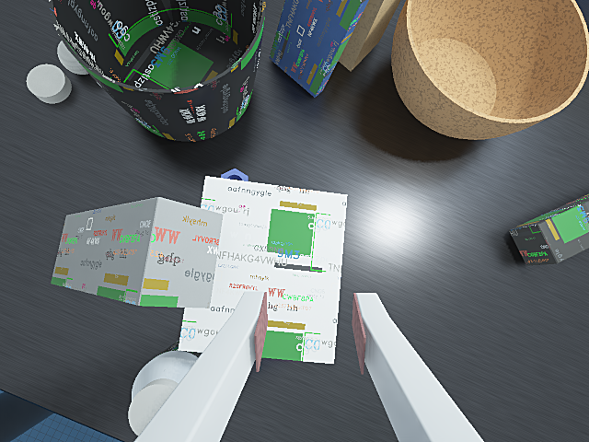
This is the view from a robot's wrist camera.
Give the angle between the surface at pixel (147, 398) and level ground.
0°
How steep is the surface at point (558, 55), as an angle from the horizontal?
82°
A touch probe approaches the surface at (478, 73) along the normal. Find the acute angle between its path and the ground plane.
90°
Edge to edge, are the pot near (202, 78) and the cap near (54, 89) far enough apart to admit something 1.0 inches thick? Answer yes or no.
yes
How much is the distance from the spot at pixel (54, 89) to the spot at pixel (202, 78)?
5.4 inches
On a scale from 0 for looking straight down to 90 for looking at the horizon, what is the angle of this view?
12°
